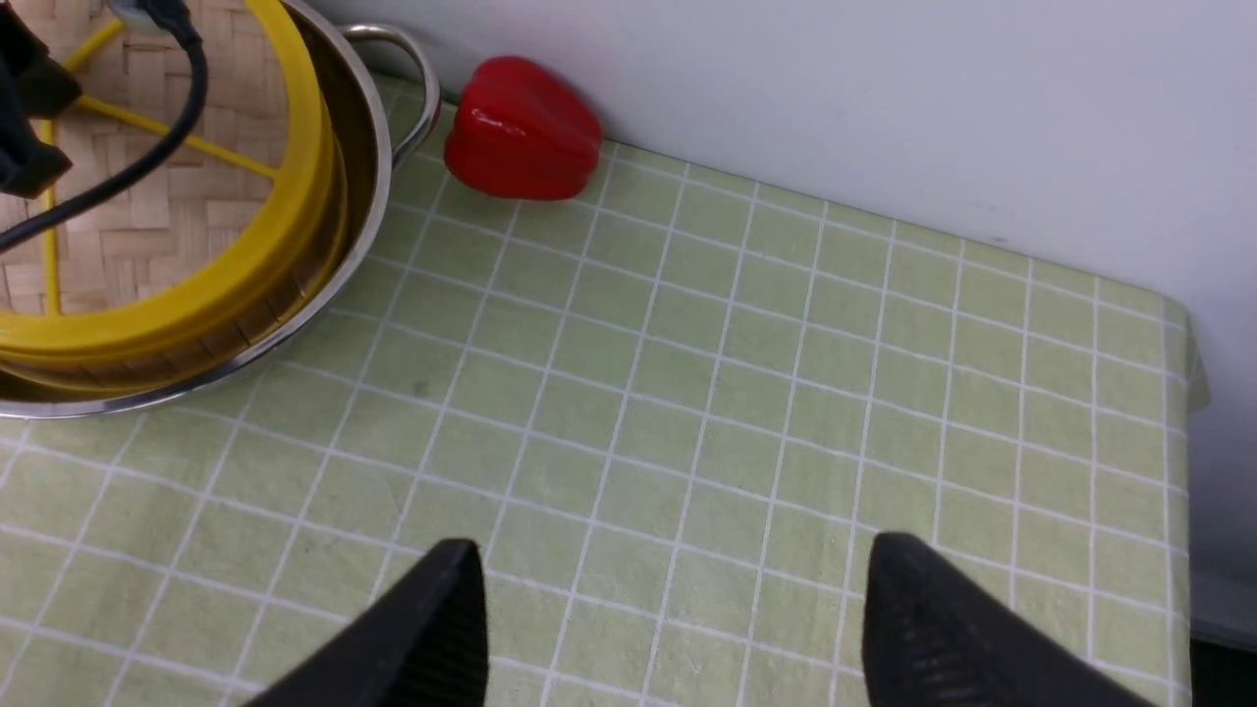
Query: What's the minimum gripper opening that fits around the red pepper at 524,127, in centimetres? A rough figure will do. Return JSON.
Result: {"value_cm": 9}
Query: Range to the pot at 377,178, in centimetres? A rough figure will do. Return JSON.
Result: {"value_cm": 46}
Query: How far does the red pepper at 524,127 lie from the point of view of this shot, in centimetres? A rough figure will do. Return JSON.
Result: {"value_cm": 51}
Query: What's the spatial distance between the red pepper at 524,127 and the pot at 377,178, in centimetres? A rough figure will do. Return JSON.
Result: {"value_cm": 9}
